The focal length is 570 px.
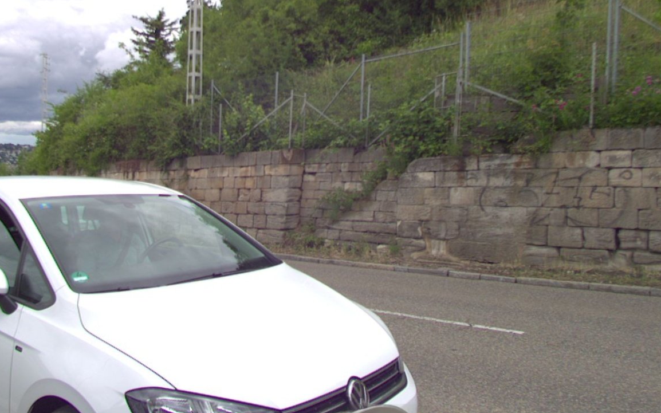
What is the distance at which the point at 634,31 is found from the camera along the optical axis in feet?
39.9

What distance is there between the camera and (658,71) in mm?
9608

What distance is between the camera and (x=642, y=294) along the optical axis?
28.2ft

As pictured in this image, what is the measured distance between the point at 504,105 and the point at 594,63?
1.97 metres

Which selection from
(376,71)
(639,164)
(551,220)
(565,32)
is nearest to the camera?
(639,164)

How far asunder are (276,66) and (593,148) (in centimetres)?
1022

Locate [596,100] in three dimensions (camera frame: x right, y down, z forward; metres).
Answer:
(4.06, -1.62, 9.57)

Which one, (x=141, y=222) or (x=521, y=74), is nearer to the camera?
(x=141, y=222)

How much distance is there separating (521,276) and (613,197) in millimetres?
1729

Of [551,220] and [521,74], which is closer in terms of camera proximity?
[551,220]

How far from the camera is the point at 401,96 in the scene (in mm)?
12604

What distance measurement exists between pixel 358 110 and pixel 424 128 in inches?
118

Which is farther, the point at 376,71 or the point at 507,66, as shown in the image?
the point at 376,71

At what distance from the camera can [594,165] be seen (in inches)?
372

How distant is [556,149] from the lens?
31.7ft

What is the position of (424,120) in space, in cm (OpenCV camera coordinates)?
(176, -164, 1139)

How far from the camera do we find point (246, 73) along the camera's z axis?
16.1m

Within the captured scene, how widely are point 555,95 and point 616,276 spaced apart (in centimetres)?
293

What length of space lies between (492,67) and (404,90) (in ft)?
5.91

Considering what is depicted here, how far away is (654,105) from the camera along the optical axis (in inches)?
364

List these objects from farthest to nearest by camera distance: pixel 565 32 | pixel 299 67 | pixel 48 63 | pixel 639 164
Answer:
pixel 48 63, pixel 299 67, pixel 565 32, pixel 639 164

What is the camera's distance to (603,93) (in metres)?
9.38

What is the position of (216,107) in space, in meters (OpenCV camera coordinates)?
(-3.30, -2.78, 16.17)
